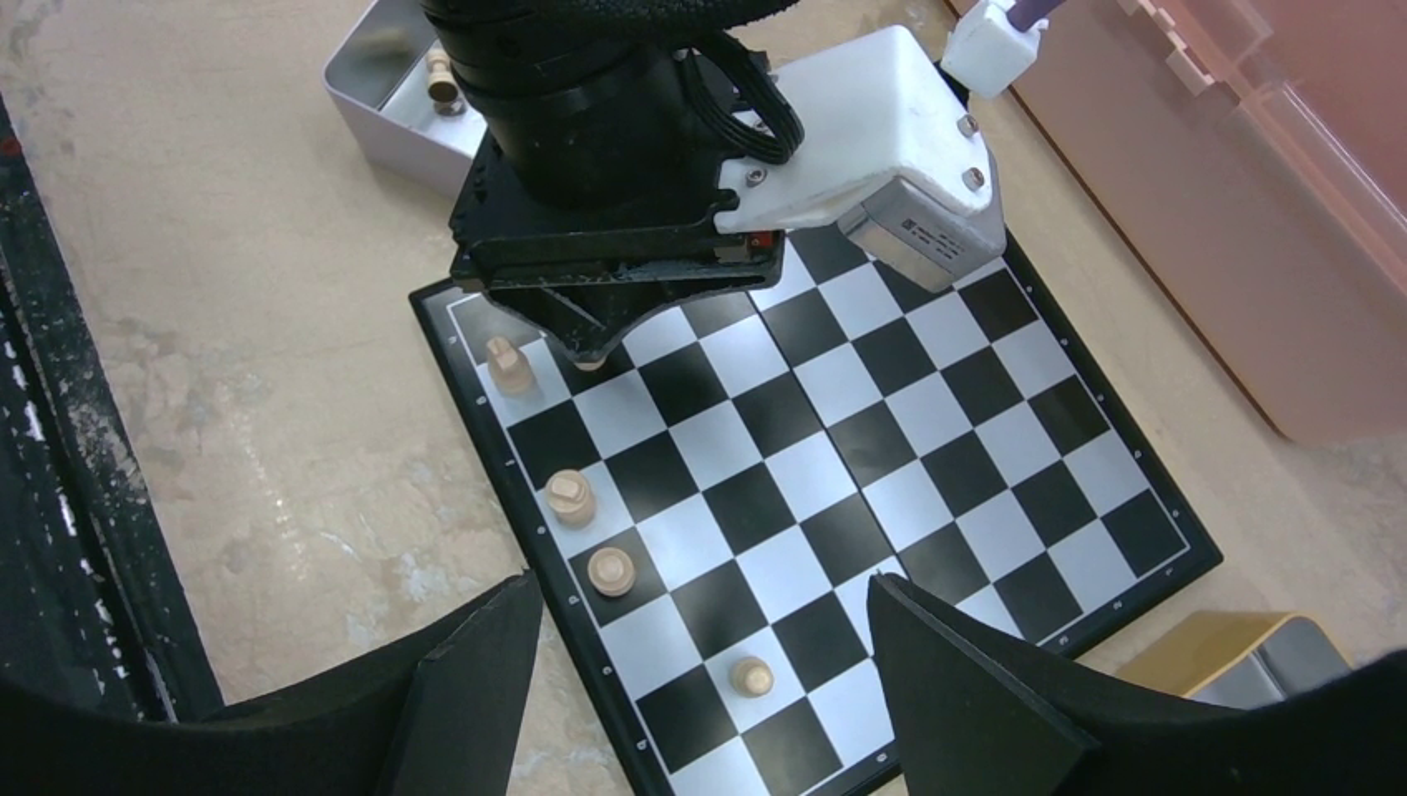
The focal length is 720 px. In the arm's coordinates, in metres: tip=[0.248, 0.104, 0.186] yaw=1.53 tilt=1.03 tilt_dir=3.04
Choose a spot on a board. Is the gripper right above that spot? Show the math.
Board: at (842, 427)
Going straight down, the gripper lands at: (664, 605)
Offset right in the image ~ 0.081 m
Offset up in the image ~ 0.079 m
Image right, in the arm's axes = (cos(yaw), sin(yaw)) = (cos(1.53), sin(1.53)) = (0.041, 0.999)
Image up, in the arm's axes = (-sin(yaw), cos(yaw)) = (-0.999, 0.041)
Move = offset right * image right + offset up * image up = 0.081 * (0.041, 0.999) + 0.079 * (-0.999, 0.041) = (-0.076, 0.084) m
New position = tip + move = (0.248, 0.104) + (-0.076, 0.084) = (0.172, 0.188) m
Distance to move = sqrt((-0.076)**2 + 0.084**2) = 0.113 m
Lined up (within 0.02 m)? 0.113 >= 0.02, so no
